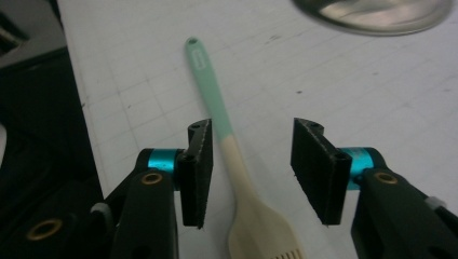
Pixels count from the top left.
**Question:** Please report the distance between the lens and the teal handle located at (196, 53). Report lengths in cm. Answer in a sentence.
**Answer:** Looking through the camera, the teal handle located at (196, 53) is about 19.6 centimetres away.

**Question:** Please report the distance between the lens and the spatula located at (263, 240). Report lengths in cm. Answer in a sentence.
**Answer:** Looking through the camera, the spatula located at (263, 240) is about 11.1 centimetres away.

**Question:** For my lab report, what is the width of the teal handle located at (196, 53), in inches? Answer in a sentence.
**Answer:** In reality, the teal handle located at (196, 53) is 0.5 inches wide.

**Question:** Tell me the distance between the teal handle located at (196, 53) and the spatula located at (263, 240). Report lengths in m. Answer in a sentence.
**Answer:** The distance from the teal handle located at (196, 53) to the spatula located at (263, 240) is 0.150 metres.

